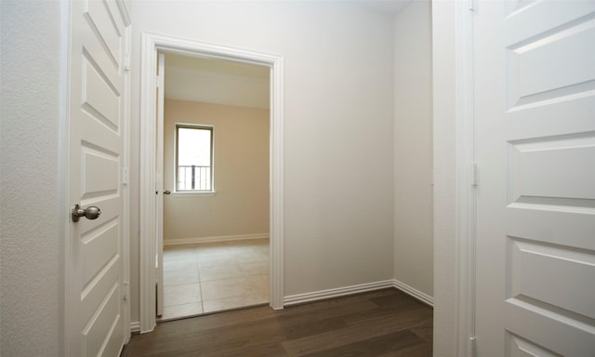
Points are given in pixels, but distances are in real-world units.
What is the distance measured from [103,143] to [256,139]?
4.13 metres

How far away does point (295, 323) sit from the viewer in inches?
81.2

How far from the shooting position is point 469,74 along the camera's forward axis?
1.27 m

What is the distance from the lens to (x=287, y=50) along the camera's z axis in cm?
238

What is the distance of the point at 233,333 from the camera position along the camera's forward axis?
6.31 ft

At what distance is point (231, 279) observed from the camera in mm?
3014

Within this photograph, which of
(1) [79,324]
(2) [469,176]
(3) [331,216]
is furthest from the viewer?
(3) [331,216]

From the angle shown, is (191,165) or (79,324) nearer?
(79,324)

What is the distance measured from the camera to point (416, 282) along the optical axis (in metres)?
2.52

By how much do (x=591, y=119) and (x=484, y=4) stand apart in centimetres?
69

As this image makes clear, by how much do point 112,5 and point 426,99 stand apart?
240cm

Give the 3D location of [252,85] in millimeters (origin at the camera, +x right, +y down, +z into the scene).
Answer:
(-725, -1503, 4285)

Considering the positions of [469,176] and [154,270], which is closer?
[469,176]

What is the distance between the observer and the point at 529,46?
1.07 meters

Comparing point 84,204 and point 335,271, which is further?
point 335,271

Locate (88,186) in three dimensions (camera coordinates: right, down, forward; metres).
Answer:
(-0.90, 0.03, 1.15)

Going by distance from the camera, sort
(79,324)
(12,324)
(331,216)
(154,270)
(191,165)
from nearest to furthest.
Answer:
(12,324) → (79,324) → (154,270) → (331,216) → (191,165)

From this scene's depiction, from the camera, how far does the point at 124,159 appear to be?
5.71 ft

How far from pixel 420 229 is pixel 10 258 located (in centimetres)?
262

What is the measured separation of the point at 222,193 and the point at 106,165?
3.87m

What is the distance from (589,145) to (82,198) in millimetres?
1903

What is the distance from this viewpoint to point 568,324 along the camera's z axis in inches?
37.8

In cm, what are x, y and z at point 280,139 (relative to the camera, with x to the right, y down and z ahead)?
(-15, -33, 231)
